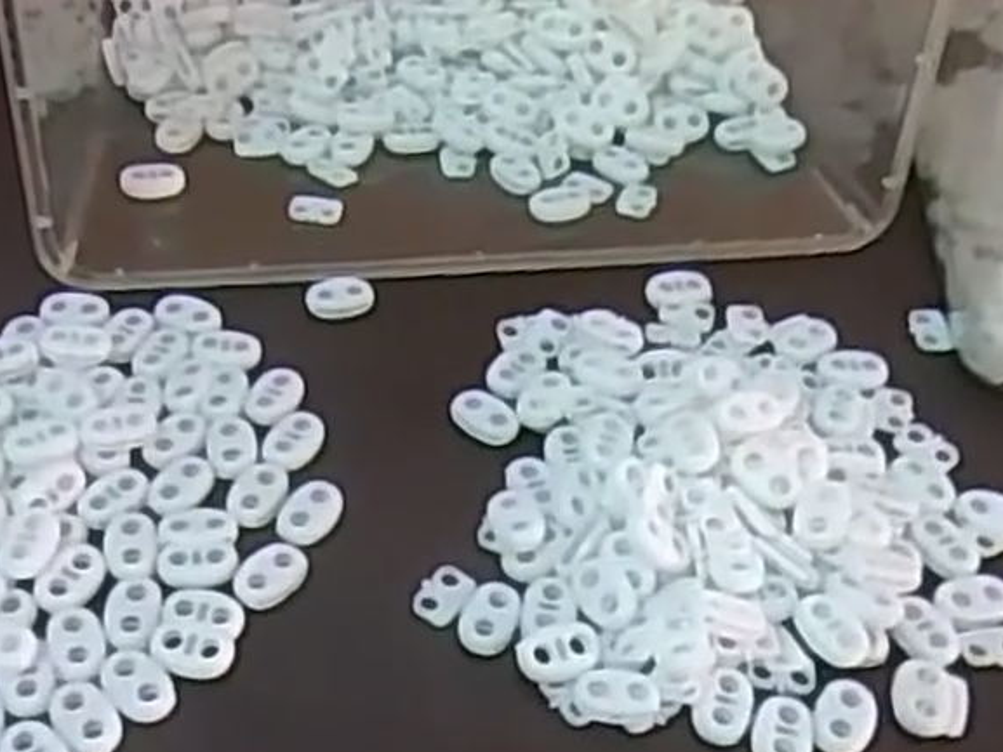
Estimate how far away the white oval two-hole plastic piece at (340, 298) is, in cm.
45.5
